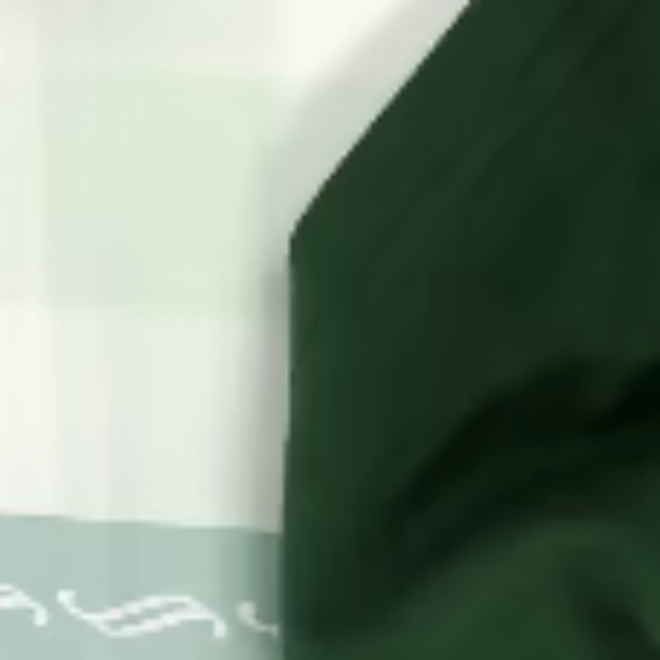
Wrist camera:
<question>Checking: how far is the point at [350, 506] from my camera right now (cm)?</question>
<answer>~24.1 centimetres</answer>
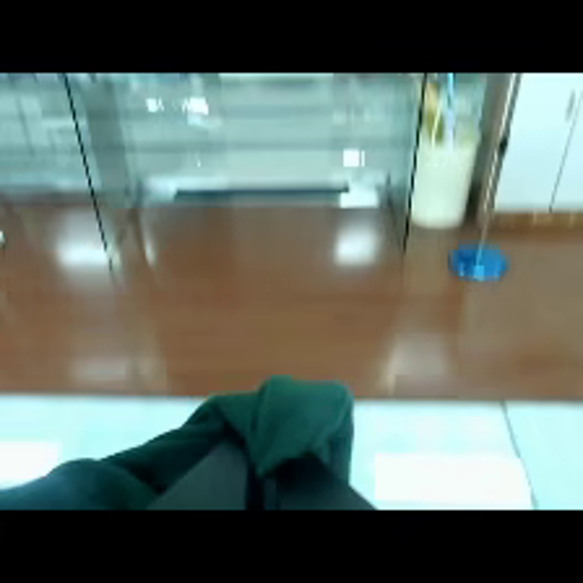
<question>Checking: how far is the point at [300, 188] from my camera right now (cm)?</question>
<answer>~144.3 centimetres</answer>
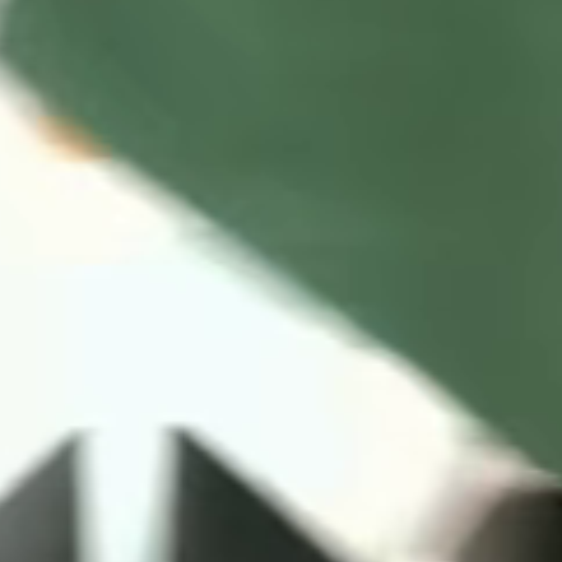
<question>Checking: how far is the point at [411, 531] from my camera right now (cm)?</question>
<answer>~49.0 centimetres</answer>
